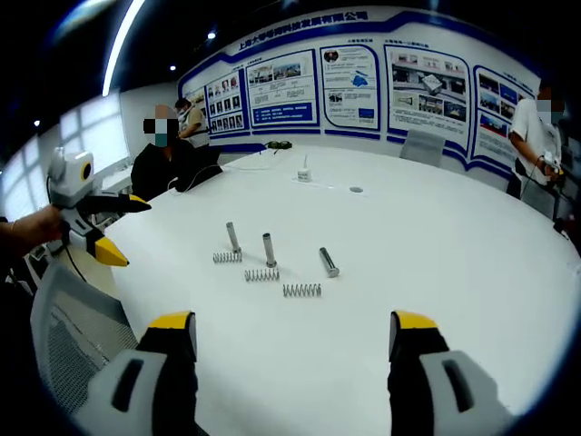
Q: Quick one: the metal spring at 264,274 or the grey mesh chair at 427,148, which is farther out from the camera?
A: the grey mesh chair
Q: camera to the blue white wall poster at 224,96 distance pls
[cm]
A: 265.8 cm
